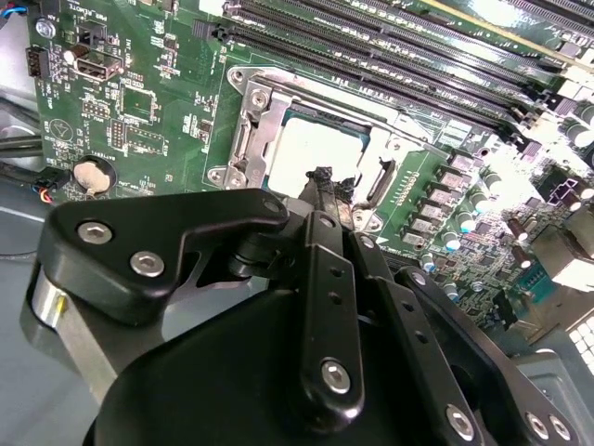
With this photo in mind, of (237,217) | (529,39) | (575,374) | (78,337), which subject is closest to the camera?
(78,337)

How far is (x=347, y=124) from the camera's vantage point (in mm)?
175

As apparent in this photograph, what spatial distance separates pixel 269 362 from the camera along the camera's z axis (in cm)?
6.8

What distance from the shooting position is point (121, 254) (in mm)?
70

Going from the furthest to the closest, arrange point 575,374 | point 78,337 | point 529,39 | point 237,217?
point 575,374
point 529,39
point 237,217
point 78,337

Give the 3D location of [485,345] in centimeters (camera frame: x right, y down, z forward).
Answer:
(5.1, 3.3, 9.8)

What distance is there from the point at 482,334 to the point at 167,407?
0.285ft

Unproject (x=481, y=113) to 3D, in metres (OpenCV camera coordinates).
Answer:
(0.085, -0.049, 0.167)

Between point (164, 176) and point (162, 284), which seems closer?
point (162, 284)

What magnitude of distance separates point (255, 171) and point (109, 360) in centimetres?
13.9

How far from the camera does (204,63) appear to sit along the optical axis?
16.8cm

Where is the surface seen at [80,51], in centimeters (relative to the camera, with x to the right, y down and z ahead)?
(-9.4, -7.4, 16.0)

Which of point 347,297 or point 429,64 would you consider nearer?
point 347,297

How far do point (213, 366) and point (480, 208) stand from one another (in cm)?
17.4

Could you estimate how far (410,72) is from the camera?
16.0cm

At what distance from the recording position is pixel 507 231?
8.24 inches

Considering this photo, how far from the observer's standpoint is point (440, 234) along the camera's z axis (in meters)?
0.215

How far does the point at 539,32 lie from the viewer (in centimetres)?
14.8

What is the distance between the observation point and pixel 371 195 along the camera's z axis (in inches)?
7.75

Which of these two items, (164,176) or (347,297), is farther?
(164,176)

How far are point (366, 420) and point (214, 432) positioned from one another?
0.028 meters

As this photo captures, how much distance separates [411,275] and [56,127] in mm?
193

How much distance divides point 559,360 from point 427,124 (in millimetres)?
150
